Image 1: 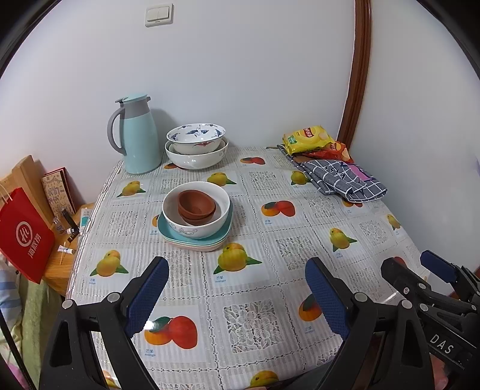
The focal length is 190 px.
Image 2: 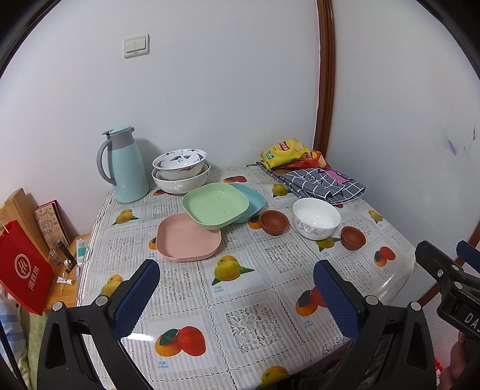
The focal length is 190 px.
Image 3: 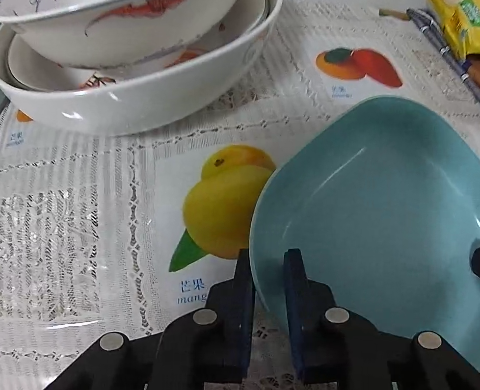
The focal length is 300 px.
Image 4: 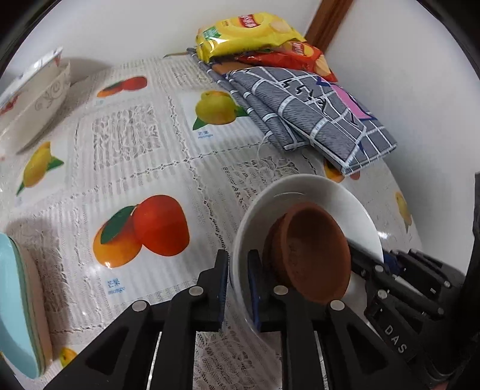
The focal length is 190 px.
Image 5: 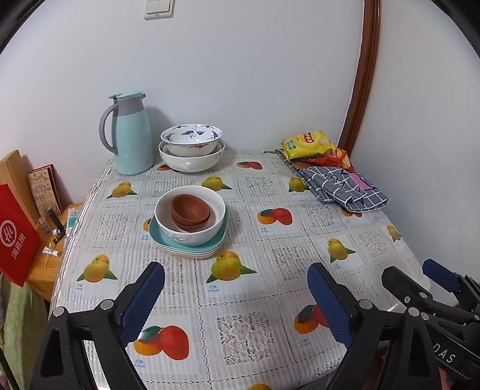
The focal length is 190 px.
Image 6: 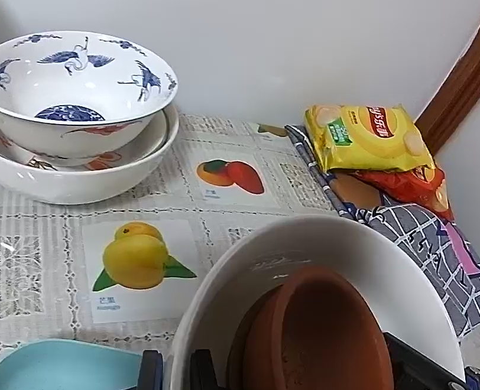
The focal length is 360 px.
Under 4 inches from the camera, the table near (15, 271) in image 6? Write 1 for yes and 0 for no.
0
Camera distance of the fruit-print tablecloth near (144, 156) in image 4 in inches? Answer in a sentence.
The camera is 6.3 inches from the fruit-print tablecloth near (144, 156) in image 4.
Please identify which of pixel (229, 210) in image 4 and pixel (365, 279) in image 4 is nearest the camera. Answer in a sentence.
That would be pixel (365, 279) in image 4.
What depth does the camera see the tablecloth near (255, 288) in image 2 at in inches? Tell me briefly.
Estimated at 12.4 inches.
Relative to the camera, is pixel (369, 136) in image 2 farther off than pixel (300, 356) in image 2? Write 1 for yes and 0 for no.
1
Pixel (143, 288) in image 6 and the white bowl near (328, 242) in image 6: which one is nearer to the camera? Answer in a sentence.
The closer one is the white bowl near (328, 242) in image 6.
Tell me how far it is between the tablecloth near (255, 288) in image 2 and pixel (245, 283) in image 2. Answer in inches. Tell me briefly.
Roughly 0.8 inches.
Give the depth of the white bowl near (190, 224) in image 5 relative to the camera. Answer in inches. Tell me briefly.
Roughly 12.3 inches from the viewpoint.
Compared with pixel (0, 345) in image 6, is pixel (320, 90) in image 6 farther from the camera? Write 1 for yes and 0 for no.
1
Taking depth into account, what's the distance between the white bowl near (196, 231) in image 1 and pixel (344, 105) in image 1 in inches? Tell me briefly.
Somewhere around 33.2 inches.
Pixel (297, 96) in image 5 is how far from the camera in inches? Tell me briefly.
About 25.5 inches.
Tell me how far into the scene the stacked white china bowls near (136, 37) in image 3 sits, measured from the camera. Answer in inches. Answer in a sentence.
That's 4.6 inches.
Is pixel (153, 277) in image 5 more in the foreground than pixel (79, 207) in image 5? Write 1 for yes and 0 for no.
1
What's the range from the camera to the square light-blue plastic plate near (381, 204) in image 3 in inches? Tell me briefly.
About 5.6 inches from the camera.
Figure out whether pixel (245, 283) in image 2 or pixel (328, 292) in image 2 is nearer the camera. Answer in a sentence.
It's pixel (328, 292) in image 2.
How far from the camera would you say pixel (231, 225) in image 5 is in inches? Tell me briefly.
Around 15.7 inches.
